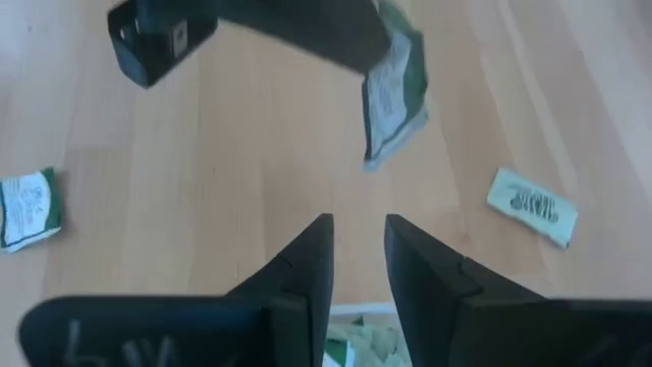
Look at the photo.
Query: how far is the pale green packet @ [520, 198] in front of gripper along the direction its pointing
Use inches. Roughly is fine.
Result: Estimated 5 in.
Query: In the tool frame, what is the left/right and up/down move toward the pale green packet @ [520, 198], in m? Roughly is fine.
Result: The gripper should go 0.13 m to the right and 0.04 m down.
